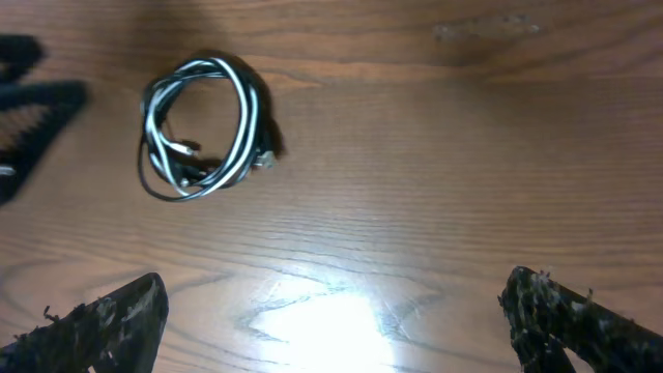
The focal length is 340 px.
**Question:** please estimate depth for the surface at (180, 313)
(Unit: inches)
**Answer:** About 13.2 inches

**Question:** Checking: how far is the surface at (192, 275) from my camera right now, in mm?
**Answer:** About 333 millimeters

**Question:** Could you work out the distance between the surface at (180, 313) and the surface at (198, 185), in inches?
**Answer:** About 5.2 inches

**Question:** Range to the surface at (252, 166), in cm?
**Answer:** About 31.5 centimeters

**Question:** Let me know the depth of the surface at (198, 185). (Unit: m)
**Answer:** About 0.323 meters

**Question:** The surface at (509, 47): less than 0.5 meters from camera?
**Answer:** Yes

